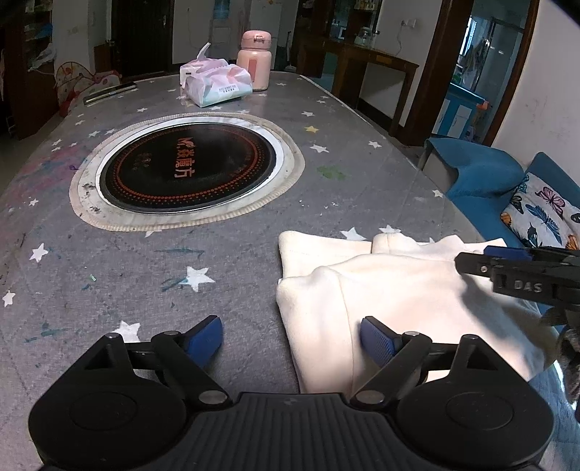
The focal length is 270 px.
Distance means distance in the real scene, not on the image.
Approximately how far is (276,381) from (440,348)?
103mm

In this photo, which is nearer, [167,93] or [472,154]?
[167,93]

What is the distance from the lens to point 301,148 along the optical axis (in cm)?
36.2

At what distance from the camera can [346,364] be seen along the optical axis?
5.63 inches

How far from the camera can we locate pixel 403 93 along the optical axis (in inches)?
77.97

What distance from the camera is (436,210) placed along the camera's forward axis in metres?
0.310

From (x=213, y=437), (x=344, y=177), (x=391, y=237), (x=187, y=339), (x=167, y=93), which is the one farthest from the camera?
(x=167, y=93)

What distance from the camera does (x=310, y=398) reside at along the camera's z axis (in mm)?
61

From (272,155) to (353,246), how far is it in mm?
187

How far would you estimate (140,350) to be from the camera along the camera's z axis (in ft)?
0.279

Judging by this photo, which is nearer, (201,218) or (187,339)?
(187,339)

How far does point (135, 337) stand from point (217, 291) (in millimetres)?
70

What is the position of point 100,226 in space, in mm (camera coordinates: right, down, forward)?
(-189, -28, 217)

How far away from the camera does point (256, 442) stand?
0.149 feet

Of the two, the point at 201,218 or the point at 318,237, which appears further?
the point at 201,218

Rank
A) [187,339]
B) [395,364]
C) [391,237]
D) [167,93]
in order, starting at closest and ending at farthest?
[395,364] → [187,339] → [391,237] → [167,93]

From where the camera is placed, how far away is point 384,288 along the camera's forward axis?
190 millimetres

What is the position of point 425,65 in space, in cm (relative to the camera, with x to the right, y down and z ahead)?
(113.2, -160.3, 164.7)

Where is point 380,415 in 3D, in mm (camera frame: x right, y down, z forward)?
(21, 38, 53)

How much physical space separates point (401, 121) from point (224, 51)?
3155 mm

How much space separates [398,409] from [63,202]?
0.363 metres

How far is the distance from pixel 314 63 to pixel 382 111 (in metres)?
1.902

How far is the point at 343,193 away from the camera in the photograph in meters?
0.298
